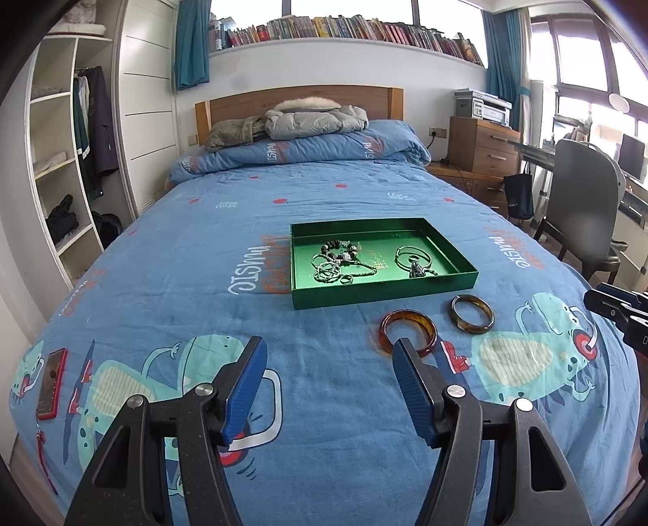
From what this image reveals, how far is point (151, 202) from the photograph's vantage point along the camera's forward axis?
128.9 centimetres

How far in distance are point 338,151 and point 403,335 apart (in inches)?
48.63

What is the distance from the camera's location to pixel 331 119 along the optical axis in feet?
3.97

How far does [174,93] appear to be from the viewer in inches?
50.16

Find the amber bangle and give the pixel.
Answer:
[408, 333]

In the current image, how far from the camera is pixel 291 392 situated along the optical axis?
0.825 feet

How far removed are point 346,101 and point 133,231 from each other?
5.249ft

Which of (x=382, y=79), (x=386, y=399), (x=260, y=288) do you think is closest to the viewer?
(x=386, y=399)

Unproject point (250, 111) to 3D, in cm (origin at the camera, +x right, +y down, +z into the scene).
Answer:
(-57.4, -119.6, 146.3)

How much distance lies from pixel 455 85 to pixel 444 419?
235.8cm

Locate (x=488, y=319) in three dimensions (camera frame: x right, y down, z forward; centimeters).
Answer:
(23.8, 6.5, 31.7)

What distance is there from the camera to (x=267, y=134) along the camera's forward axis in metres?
1.22

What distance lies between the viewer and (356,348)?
0.961ft

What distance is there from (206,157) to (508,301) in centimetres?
150.8

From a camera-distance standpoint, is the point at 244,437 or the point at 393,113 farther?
the point at 393,113

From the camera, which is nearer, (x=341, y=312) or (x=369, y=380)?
(x=369, y=380)

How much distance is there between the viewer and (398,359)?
10.1cm

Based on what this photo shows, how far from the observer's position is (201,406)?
6.3 cm
